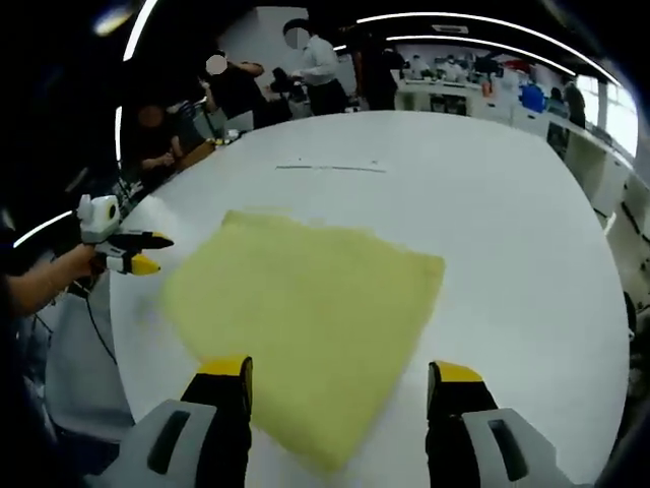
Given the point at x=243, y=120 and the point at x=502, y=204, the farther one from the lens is the point at x=243, y=120.
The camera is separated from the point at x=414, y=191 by 0.276 m.
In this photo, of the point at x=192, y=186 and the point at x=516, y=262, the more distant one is the point at x=192, y=186.
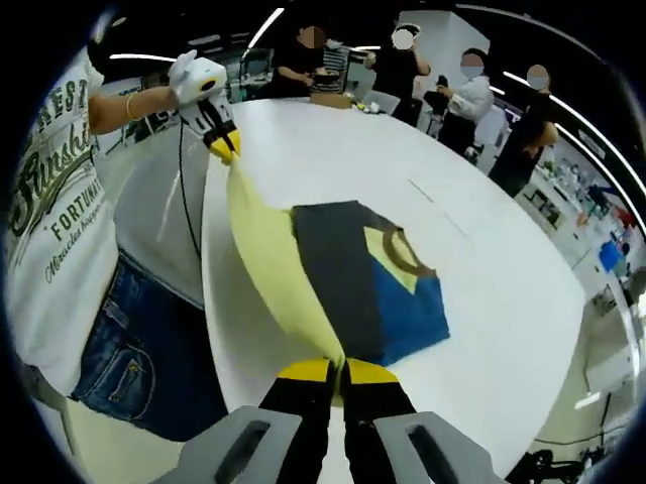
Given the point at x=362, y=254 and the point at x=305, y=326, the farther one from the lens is the point at x=362, y=254.
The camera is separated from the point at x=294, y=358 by 0.259 m.
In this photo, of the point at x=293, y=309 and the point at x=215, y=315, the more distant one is the point at x=215, y=315.
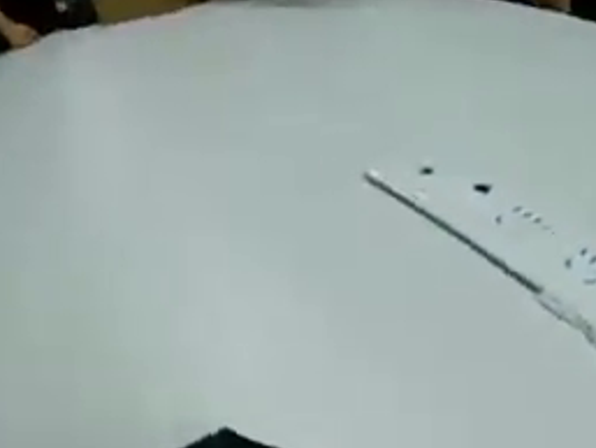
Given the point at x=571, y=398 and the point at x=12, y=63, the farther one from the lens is the point at x=12, y=63.
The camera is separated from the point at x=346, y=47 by 0.526 m.
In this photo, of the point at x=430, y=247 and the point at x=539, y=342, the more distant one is the point at x=430, y=247.
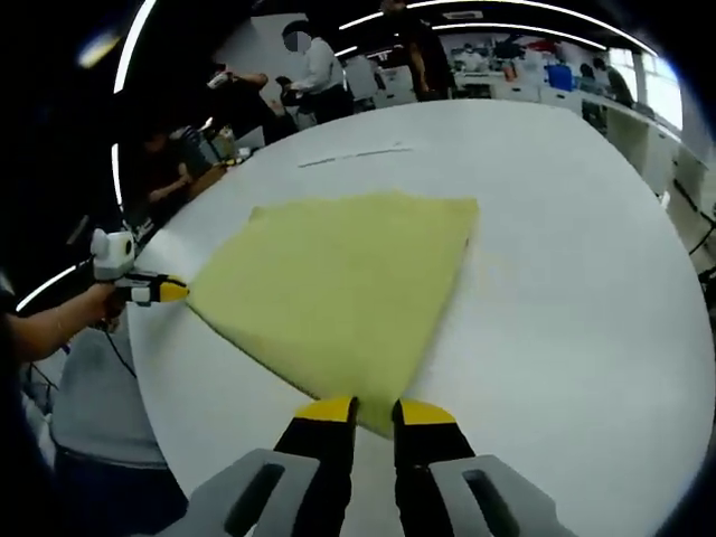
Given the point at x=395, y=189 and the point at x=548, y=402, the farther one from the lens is the point at x=395, y=189.
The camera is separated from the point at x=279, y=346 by 0.177 m.
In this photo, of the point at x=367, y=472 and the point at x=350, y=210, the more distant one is the point at x=350, y=210.
